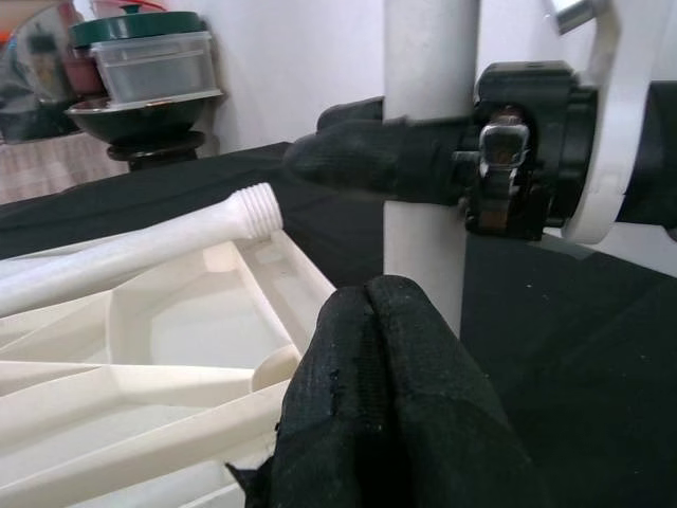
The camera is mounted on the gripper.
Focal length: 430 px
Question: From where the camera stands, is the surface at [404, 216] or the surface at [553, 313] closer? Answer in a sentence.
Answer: Between the surface at [404, 216] and the surface at [553, 313], the one more in the foreground is the surface at [404, 216].

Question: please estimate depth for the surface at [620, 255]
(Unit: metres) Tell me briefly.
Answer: The depth of the surface at [620, 255] is 0.401 metres.

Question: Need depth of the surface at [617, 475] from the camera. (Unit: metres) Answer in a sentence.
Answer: The image puts the surface at [617, 475] at a depth of 0.201 metres.

